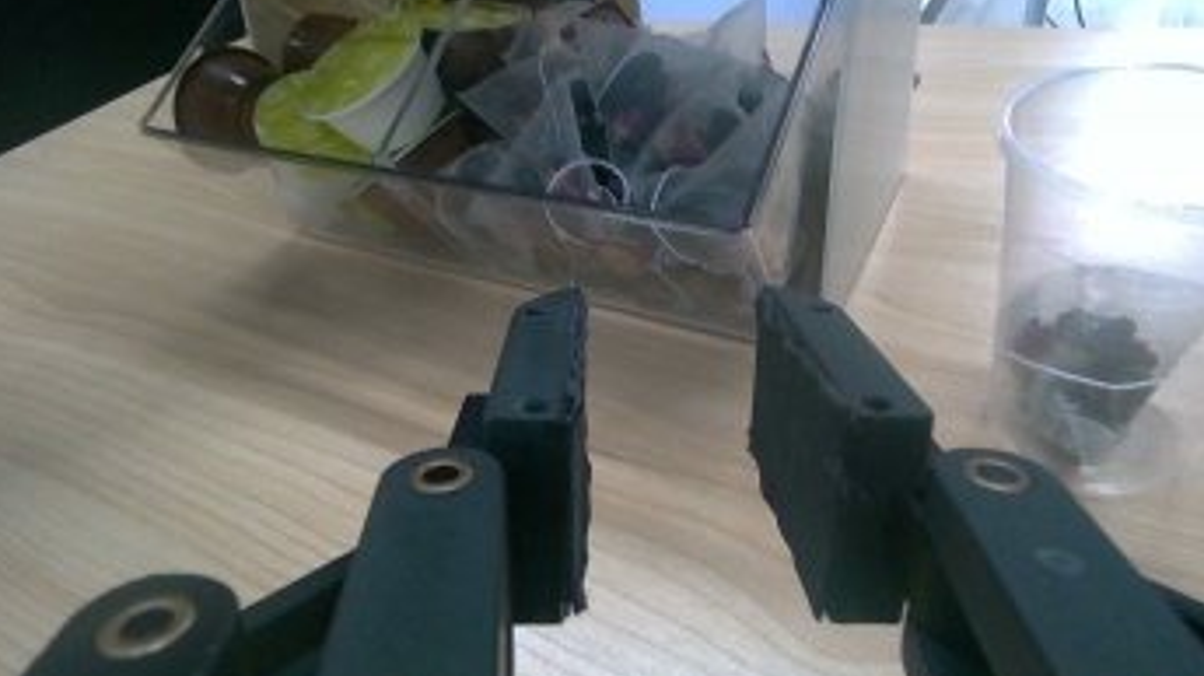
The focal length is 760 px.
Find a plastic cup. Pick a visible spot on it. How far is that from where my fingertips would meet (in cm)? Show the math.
Where the fingertips would meet: at (667, 351), depth ≈ 11.2 cm
Plastic cup: at (1177, 162), depth ≈ 18.6 cm
Forward = object depth − fingertip depth = 18.6 − 11.2 = 7.4 cm
Right of the fingertips ≈ 13.1 cm
Down from the fingertips ≈ -4.2 cm
Total distance = √(forward² + right² + down²) = √(7.4² + 13.1² + (-4.2)²) = 15.6 cm
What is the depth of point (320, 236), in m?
0.36
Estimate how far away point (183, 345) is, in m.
0.32
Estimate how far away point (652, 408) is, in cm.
24.8
